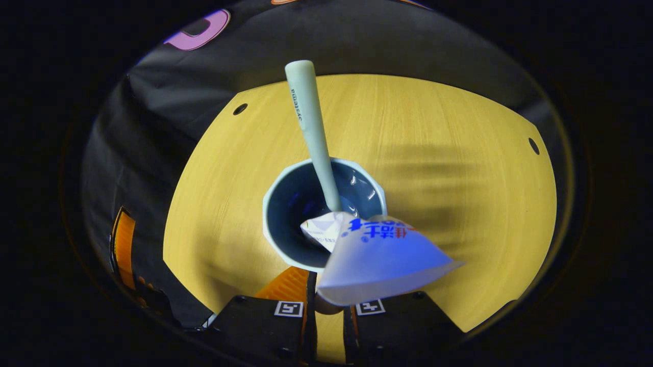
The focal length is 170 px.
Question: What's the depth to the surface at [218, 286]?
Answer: 0.196m.

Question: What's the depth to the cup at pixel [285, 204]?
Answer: 0.111m.

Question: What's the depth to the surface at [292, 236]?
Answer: 0.110m.

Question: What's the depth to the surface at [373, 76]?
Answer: 0.294m.

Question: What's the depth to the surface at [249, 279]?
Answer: 0.192m.

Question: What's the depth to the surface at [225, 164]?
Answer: 0.294m.

